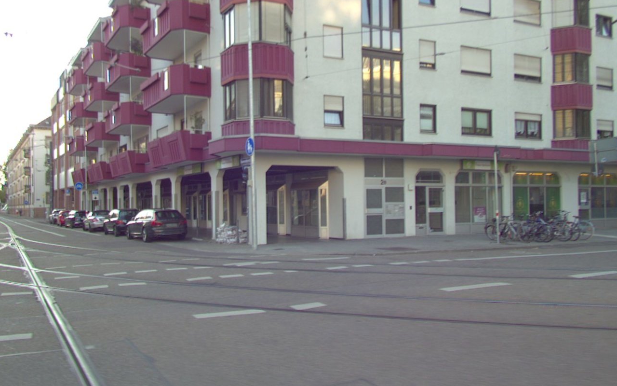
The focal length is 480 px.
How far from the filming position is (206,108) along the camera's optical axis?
2113 cm

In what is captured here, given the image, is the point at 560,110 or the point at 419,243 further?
the point at 560,110

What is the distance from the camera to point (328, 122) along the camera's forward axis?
2009cm

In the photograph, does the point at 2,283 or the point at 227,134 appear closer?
the point at 2,283

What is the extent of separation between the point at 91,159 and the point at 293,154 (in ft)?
88.3

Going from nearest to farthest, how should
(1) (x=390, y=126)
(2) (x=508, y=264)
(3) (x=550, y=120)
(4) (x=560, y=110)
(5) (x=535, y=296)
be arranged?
1. (5) (x=535, y=296)
2. (2) (x=508, y=264)
3. (1) (x=390, y=126)
4. (3) (x=550, y=120)
5. (4) (x=560, y=110)

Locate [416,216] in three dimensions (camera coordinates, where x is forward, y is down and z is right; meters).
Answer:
(21.64, 1.00, 4.61)

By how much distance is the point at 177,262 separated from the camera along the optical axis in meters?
12.7

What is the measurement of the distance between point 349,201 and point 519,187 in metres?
9.89

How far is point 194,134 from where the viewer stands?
20.1 m

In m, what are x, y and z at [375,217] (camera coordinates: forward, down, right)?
(20.52, 0.98, 2.74)

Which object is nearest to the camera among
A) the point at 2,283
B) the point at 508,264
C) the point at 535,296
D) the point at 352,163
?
the point at 535,296

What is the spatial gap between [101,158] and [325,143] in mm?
26965

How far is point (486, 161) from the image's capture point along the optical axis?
23470 millimetres

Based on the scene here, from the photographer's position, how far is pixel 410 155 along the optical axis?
66.6 ft

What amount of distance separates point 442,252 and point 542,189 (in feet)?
44.1

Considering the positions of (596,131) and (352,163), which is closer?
(352,163)

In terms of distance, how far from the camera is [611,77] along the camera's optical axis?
1119 inches

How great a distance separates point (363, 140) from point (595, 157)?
11.4 m

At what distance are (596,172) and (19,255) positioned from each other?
2800 cm

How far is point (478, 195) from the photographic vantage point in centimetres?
2556

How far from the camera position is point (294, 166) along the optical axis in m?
18.9

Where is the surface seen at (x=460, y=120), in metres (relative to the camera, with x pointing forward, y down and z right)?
(22.93, -3.17, 6.79)
